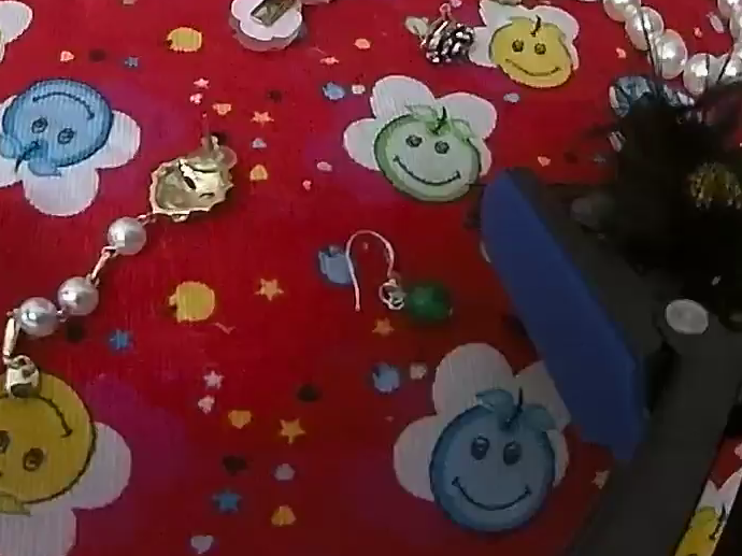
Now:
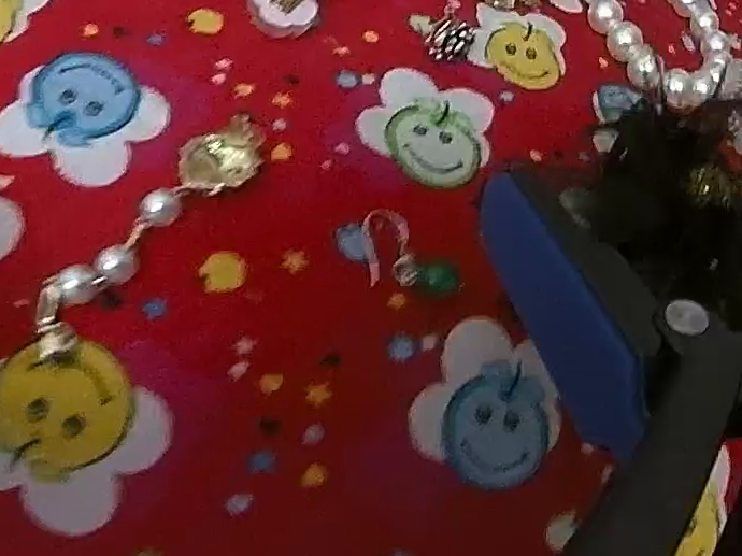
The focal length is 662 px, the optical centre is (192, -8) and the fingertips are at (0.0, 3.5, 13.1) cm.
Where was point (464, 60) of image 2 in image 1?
[464, 62]
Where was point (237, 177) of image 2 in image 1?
[208, 202]
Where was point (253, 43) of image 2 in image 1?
[234, 59]
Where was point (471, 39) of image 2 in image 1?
[470, 39]
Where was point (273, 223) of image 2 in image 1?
[248, 248]
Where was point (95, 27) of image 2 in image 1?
[71, 53]
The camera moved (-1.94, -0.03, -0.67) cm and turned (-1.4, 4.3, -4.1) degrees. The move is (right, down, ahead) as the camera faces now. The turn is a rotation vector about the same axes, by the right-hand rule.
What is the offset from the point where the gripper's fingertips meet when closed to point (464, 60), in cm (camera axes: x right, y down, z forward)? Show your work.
Same point in image 1: (464, 62)
Lens distortion: significant, but it mostly cancels in the depth
Corrected for the turn = (464, 62) rotated by (1.4, -4.3, 4.1) degrees = (402, 61)
Disparity in x = 402 - 464 = -62 px
Pixels from centre = 402 - 192 = 210 px
Depth = (focal length * move right - pixels from centre * move ahead) / disparity = (662 * (-1.94) - 210 * (-0.67)) / (-62) = (-1284.28 - (-140.7)) / (-62) = -1143.58 / (-62) = 18.4 cm
Right of the camera ~ 8.1 cm
Down from the camera ~ 2.0 cm
Offset = (right, down, depth) - fingertips = (8.1, 2.0, 18.4) - (0.0, 3.5, 13.1) = (8.1, -1.5, 5.3) cm
Between the fingers? no
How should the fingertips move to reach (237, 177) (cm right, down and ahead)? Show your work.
Same point in image 1: (208, 202)
Lens distortion: small
Corrected for the turn = (208, 202) rotated by (1.4, -4.3, 4.1) degrees = (144, 184)
Disparity in x = 144 - 237 = -93 px
Pixels from centre = 144 - 192 = -48 px
Depth = (focal length * move right - pixels from centre * move ahead) / disparity = (662 * (-1.94) - (-48) * (-0.67)) / (-93) = (-1284.28 - 32.16) / (-93) = -1316.44 / (-93) = 14.2 cm
Right of the camera ~ 1.0 cm
Down from the camera ~ 4.1 cm
Offset = (right, down, depth) - fingertips = (1.0, 4.1, 14.2) - (0.0, 3.5, 13.1) = (1.0, 0.6, 1.1) cm
Between the fingers? maybe
